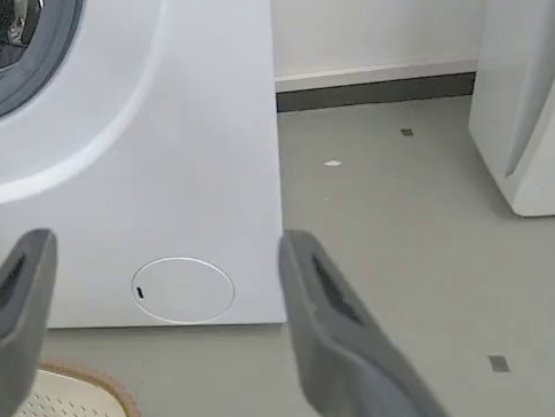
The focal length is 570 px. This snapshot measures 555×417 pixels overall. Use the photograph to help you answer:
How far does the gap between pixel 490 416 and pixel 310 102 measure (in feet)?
2.015

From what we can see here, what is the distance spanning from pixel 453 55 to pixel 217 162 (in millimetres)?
639

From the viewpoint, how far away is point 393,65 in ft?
3.328

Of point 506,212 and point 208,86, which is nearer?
point 208,86

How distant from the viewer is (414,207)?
0.846 metres

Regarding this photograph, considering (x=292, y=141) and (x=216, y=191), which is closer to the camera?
(x=216, y=191)

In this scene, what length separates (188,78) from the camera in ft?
1.479

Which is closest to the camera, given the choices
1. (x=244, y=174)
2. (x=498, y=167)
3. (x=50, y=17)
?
(x=50, y=17)

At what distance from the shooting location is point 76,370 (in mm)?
459

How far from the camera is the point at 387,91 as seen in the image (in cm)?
104.5

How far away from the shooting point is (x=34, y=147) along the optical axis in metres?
0.500

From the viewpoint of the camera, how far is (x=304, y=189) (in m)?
0.890

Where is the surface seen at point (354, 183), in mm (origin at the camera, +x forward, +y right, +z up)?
(897, 111, 38)

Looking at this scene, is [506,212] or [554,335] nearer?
[554,335]

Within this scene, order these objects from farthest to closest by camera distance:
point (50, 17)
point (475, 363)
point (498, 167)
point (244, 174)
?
point (498, 167) → point (475, 363) → point (244, 174) → point (50, 17)

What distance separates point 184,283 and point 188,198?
0.390 feet

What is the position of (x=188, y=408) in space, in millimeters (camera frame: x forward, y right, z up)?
(603, -96, -216)

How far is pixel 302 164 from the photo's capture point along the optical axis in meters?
0.944

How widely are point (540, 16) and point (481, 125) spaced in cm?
22.3

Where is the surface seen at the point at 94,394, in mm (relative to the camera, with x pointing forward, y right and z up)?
(466, -157, -161)

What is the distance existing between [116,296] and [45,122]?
222mm

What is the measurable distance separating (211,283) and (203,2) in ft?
0.991

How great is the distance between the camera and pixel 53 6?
41.8 centimetres
